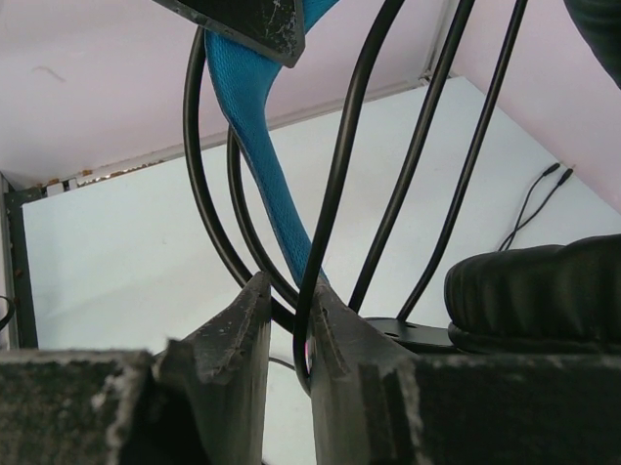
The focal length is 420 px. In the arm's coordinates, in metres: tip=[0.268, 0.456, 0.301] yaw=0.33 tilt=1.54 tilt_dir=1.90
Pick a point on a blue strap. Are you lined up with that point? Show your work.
Blue strap: at (243, 71)
Where the gripper would land if lowered vertically: (286, 445)
Offset right in the picture ≈ -0.016 m
Offset up in the picture ≈ 0.074 m
Picture right, in the arm's axes = (cos(yaw), sin(yaw)) = (cos(0.33), sin(0.33)) = (0.946, 0.324)
Picture up, in the arm's axes = (-sin(yaw), cos(yaw)) = (-0.324, 0.946)
Move = offset right · picture right + offset up · picture up = -0.016 · (0.946, 0.324) + 0.074 · (-0.324, 0.946) = (-0.039, 0.065) m
New position = tip + move = (0.268, 0.456) + (-0.039, 0.065) = (0.229, 0.521) m
Length of the move = √((-0.039)² + 0.065²) = 0.076 m
Lined up (within 0.02 m)? 0.076 ≥ 0.02, so no
